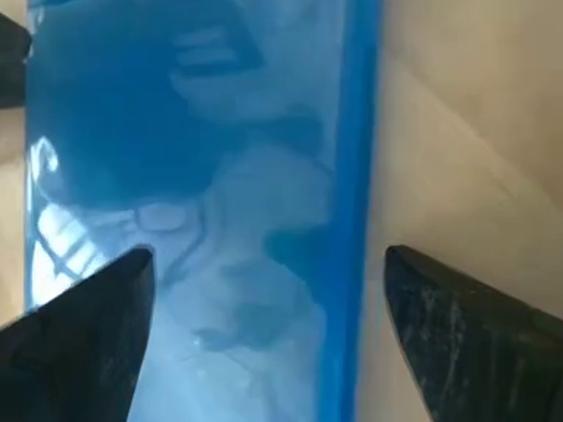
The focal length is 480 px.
Any blue jewel case in view? Return JSON.
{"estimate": true}
How much is the distance from pixel 412,12 to pixel 284,288 (m)? Return JSON.
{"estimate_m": 0.066}
